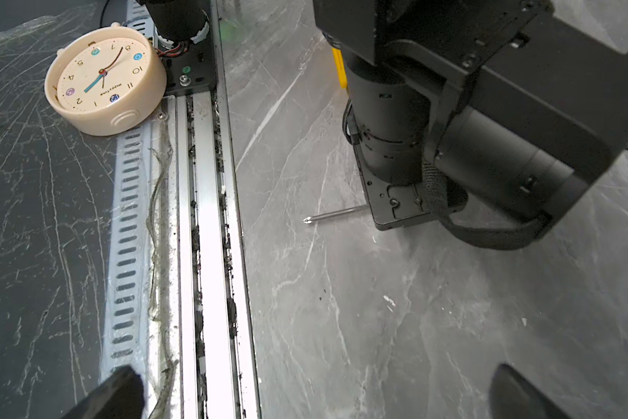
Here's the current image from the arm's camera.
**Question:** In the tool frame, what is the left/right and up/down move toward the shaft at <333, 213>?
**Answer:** Shift 31 millimetres right and 98 millimetres down.

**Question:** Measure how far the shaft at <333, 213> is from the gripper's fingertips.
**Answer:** The gap is 260 millimetres.

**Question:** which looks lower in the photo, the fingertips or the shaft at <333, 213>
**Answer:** In the photo, the fingertips appear lower than the shaft at <333, 213>.

